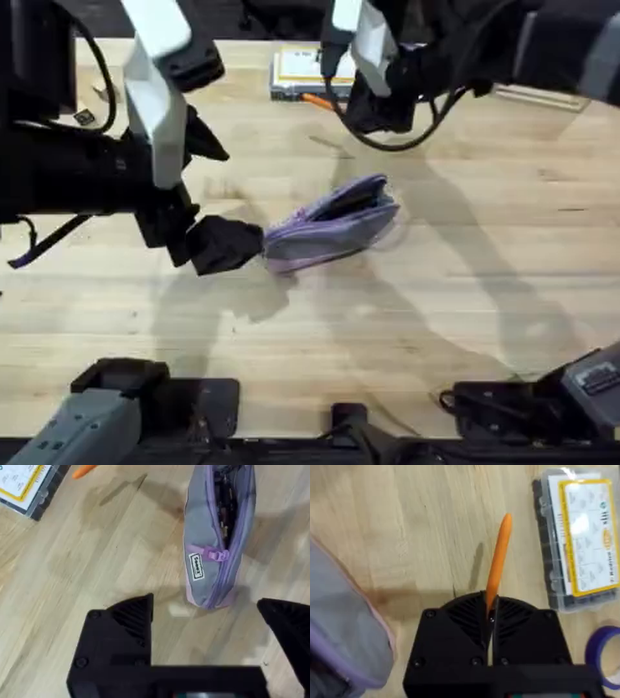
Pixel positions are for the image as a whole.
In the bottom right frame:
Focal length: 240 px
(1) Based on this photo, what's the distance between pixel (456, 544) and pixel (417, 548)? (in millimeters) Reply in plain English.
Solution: Around 48 mm, point to point.
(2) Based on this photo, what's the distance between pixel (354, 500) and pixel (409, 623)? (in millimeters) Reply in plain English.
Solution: Around 153 mm, point to point.
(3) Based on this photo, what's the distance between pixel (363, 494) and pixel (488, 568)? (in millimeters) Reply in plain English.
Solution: Around 171 mm, point to point.
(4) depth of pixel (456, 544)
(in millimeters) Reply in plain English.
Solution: The depth is 305 mm.
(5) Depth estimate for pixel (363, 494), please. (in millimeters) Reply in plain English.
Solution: That's 276 mm.
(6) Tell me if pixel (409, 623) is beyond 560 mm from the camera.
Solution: no
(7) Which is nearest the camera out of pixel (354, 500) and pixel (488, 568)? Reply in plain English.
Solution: Should be pixel (354, 500).
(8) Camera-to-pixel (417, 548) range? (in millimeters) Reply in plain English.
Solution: I'd say 293 mm.
